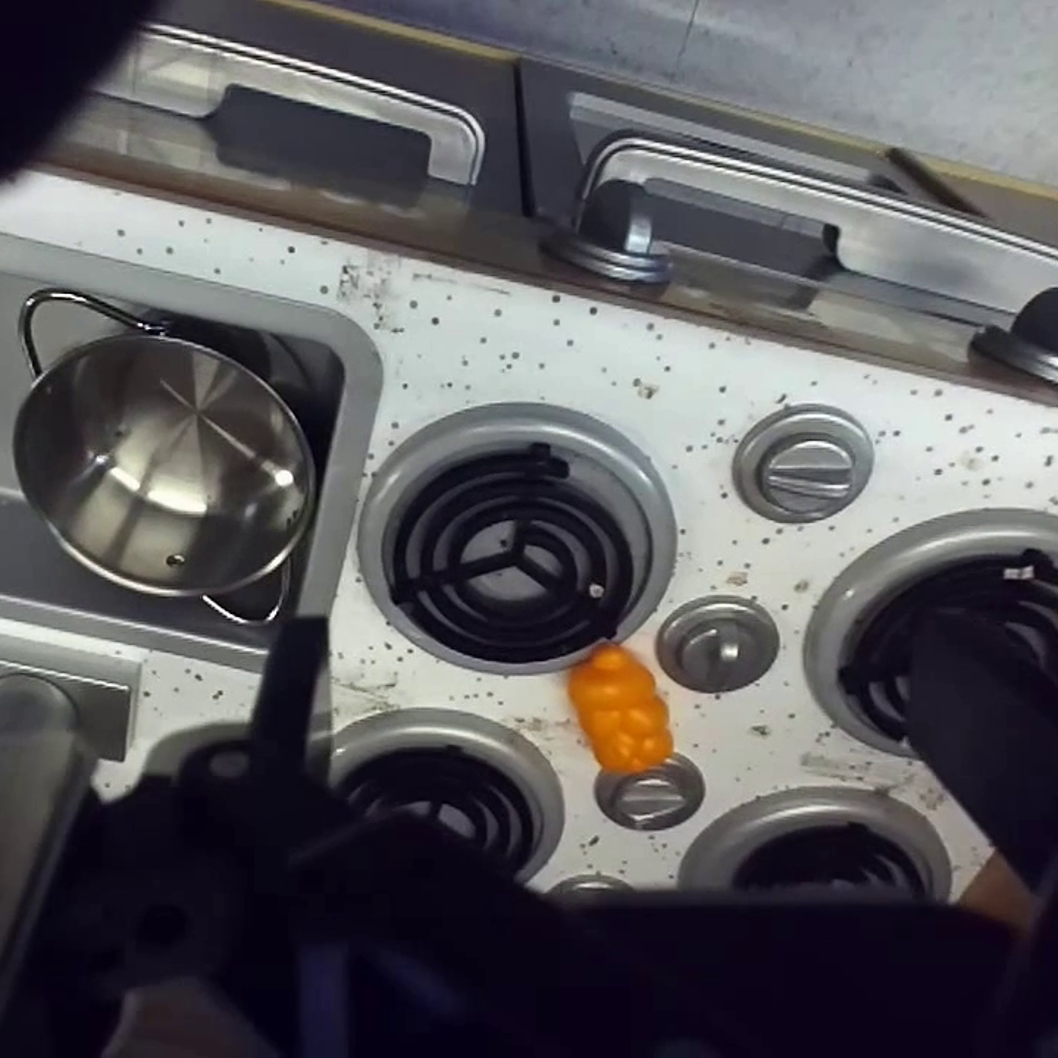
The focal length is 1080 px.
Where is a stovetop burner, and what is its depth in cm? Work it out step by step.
Pixel: (510, 548)
Opposite edges: (390, 588), (623, 533)
Apparent size = √((623 − 390)² + (588 − 533)²) = 239 px
Physical size ≈ 10.2 cm
Depth = focal length × physical size / apparent size = 1080 × 10.2 / 239 = 46.1 cm
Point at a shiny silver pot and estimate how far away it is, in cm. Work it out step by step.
Pixel: (157, 438)
Opposite edges: (20, 407), (308, 518)
Apparent size = √((308 − 20)² + (518 − 407)²) = 309 px
Physical size ≈ 12.7 cm
Depth = focal length × physical size / apparent size = 1080 × 12.7 / 309 = 44.4 cm
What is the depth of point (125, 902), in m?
0.101
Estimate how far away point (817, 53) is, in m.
0.862
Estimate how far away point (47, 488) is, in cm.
47.3
